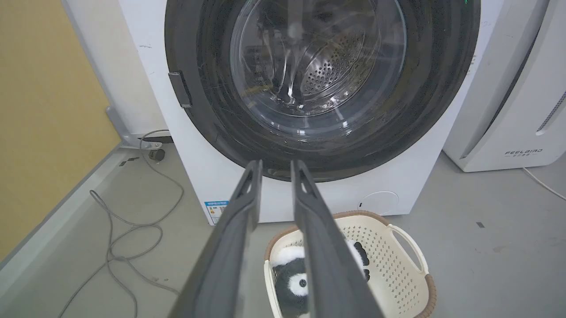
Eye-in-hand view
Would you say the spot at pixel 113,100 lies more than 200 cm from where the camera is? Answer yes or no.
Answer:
no
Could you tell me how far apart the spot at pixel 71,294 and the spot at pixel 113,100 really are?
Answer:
77.3 cm
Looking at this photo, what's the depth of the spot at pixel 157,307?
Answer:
52.0 cm
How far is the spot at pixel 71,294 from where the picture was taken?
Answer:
55.0 cm
